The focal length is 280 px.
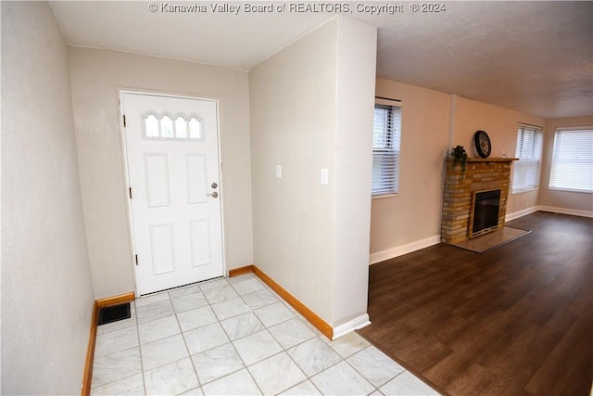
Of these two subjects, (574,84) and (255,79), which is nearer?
(255,79)

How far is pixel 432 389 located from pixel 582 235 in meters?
5.42

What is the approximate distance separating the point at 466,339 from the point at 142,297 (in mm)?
2941

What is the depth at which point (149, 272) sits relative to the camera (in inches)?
111

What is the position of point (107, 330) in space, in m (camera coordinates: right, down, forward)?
(-1.55, 1.08, 2.28)

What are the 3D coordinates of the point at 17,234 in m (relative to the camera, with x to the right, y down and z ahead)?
(-0.93, 0.12, 0.93)

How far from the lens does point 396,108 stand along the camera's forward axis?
11.8 feet

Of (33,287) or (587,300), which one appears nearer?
(33,287)

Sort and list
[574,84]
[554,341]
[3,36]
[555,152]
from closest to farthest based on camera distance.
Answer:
[3,36] < [554,341] < [574,84] < [555,152]

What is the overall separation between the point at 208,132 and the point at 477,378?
3.02m

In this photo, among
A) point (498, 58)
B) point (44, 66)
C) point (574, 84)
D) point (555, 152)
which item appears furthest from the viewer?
point (555, 152)

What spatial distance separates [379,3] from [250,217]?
2.41 m

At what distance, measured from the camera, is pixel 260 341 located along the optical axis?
2.15m

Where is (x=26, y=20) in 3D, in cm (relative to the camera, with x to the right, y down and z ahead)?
(-120, -78, 124)

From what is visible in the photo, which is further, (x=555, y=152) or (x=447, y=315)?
(x=555, y=152)

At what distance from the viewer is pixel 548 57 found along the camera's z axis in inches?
103

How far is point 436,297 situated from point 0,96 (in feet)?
11.0

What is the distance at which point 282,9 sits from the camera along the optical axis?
1.79m

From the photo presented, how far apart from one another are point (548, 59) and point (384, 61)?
5.04 feet

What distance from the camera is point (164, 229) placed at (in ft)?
9.36

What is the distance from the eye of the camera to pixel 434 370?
6.10 feet

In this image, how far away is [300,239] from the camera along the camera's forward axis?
249cm

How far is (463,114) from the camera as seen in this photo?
443 cm
